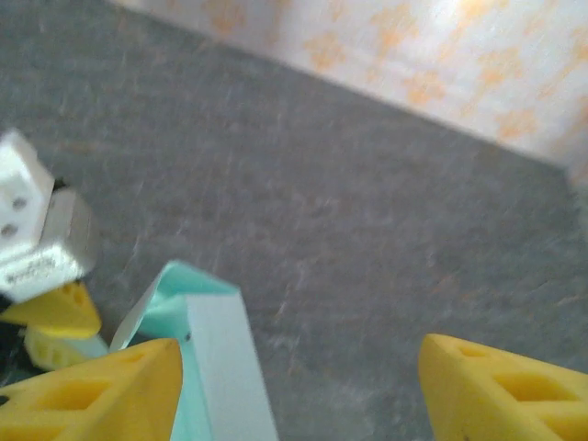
Estimate the distance from the camera to the spot at x=572, y=327. Use a full sentence.
Answer: In this image, the depth of the spot at x=572, y=327 is roughly 37.9 cm.
Figure out the depth difference between the spot at x=565, y=192 and the closer spot at x=310, y=177
Use a full sentence.
Answer: Compared with the spot at x=310, y=177, the spot at x=565, y=192 is farther from the lens by 10.2 cm.
How much distance lies between the spot at x=457, y=418 and the spot at x=131, y=238, point to point? Use a full sentence.
Answer: Between the spot at x=457, y=418 and the spot at x=131, y=238, the distance is 30.0 cm.
the depth at the spot at x=536, y=21? Use a full sentence.
Answer: In this image, the depth of the spot at x=536, y=21 is roughly 39.9 cm.
The spot at x=457, y=418 is how far from the camera? Use a full sentence.
Answer: The spot at x=457, y=418 lies at roughly 7.4 cm from the camera.
camera to the spot at x=197, y=16 distance pls
Use a full sentence.
Answer: Measured from the camera, the spot at x=197, y=16 is 48.0 cm away.
is the spot at x=131, y=238 further away than 39 cm from cam
Yes or no?
Answer: No.
